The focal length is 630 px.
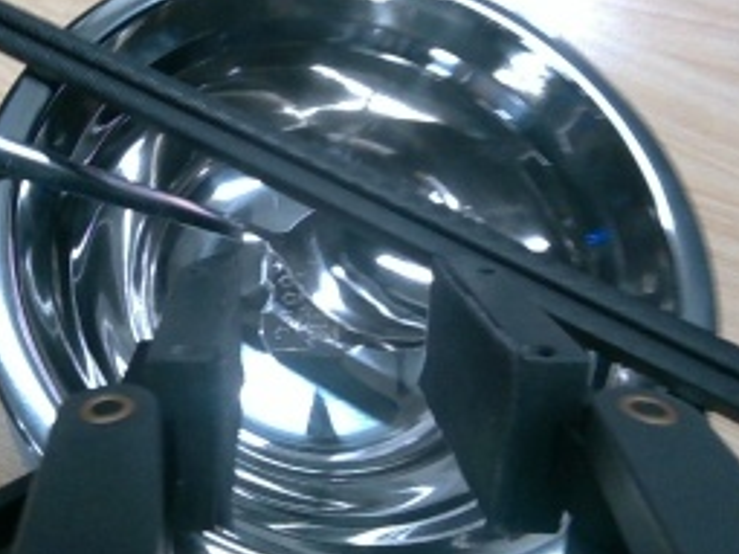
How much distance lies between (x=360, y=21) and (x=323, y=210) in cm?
7.6

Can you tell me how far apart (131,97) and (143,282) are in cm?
4.3

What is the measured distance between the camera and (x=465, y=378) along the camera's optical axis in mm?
87

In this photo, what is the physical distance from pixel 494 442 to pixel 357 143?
97 mm

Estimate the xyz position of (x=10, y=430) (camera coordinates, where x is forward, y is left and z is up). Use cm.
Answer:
(12.7, 7.8, -3.4)

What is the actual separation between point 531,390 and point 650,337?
26 millimetres

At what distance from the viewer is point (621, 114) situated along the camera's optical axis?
0.468 feet

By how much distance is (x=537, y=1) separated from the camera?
9.23 inches

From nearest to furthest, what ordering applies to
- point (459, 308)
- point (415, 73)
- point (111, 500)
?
1. point (111, 500)
2. point (459, 308)
3. point (415, 73)

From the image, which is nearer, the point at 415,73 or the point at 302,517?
the point at 302,517

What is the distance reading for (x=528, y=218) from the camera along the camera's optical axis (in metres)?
0.156

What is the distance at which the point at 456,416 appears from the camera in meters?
0.091

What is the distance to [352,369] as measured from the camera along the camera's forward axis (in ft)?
0.466

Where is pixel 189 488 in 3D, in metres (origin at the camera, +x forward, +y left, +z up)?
(0.073, 0.021, -0.025)

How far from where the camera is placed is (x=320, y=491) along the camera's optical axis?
0.125 meters

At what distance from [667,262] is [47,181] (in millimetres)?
117

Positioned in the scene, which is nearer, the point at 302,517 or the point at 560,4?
the point at 302,517

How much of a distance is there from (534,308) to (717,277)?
0.139 meters

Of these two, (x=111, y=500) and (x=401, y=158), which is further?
(x=401, y=158)

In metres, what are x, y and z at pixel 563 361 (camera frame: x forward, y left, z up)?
(0.074, -0.021, -0.009)

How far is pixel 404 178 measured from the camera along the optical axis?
161mm

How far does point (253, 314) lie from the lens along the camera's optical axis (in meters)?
0.139

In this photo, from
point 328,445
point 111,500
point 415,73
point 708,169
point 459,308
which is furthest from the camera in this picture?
point 708,169
